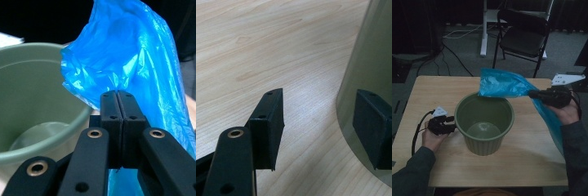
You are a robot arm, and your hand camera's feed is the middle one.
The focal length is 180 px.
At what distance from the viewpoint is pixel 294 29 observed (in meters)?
0.261

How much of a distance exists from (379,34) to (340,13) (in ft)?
0.759

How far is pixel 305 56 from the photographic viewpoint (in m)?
0.229

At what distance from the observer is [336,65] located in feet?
0.742

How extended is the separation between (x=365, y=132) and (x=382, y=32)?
0.059 m

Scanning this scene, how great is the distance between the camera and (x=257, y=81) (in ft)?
0.650

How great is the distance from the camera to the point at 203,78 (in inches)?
7.58

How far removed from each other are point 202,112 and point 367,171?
16.1 centimetres

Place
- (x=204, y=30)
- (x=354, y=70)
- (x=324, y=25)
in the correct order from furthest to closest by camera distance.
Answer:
(x=324, y=25)
(x=204, y=30)
(x=354, y=70)

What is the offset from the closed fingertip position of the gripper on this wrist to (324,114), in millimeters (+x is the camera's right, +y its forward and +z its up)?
(16, 69, -10)

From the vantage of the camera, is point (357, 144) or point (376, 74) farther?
point (357, 144)

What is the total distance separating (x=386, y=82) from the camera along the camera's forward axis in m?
0.091

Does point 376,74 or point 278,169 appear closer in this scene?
point 376,74

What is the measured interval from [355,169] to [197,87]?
0.566 feet

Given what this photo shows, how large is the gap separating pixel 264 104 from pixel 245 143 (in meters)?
0.026

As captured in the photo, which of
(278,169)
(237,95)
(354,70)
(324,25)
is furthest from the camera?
(324,25)

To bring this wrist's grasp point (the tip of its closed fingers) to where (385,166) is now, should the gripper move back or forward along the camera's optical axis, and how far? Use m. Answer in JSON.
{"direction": "back", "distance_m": 0.035}

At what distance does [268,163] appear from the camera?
0.080 m

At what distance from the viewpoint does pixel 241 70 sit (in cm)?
20.4

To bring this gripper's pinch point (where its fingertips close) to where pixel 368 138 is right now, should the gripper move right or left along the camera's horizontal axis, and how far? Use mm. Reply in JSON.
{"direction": "right", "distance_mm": 21}

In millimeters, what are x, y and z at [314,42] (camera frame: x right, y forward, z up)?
(28, 249, 79)

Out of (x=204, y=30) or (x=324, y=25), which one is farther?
(x=324, y=25)

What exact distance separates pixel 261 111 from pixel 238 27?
0.207 m

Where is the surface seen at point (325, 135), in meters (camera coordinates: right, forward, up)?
(0.030, 0.169, -0.036)

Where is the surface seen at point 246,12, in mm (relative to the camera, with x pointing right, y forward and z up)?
(-72, 273, 130)

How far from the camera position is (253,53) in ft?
0.731

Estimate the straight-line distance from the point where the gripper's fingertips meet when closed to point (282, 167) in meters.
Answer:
0.067
